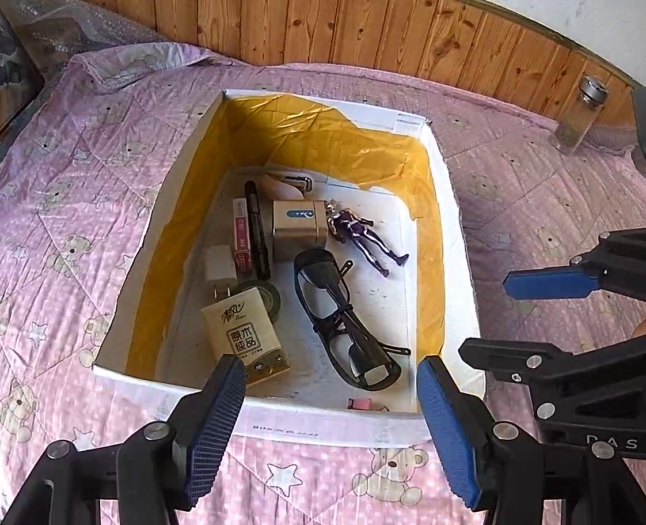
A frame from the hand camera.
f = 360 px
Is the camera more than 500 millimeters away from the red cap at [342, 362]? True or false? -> No red cap in view, so I can't say.
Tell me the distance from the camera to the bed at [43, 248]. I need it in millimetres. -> Close to 332 millimeters.
